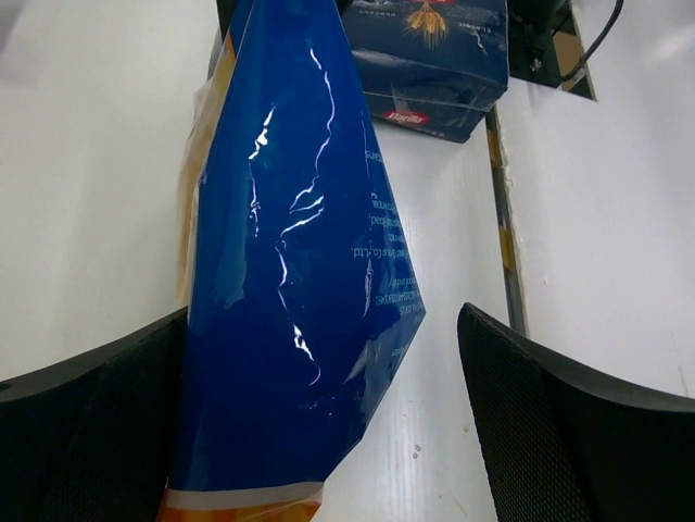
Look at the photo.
From this vantage point, how far off is pixel (39,241)?
A: 14.5 cm
B: 90.5 cm
C: 49.2 cm
D: 26.7 cm
D
Now determine: pixel (507,482) or pixel (479,459), which is farther from the camera?
A: pixel (507,482)
B: pixel (479,459)
B
Camera-to-pixel (127,206) range?
A: 17.0 cm
B: 49.3 cm
C: 29.0 cm
C
I want to know how far pixel (87,171) is from the camera.
A: 29.1 cm
B: 53.1 cm
A
What depth would a depth sensor at the camera report for pixel (290,463)?
A: 20.0 cm
B: 10.8 cm
C: 3.1 cm
D: 5.8 cm
B
Estimate depth: pixel (305,422).
A: 10.7 cm
B: 5.0 cm
A
Please compute the straight-line distance between pixel (127,206) and pixel (87,171).
A: 5.9 cm
B: 2.4 cm
C: 3.7 cm
C
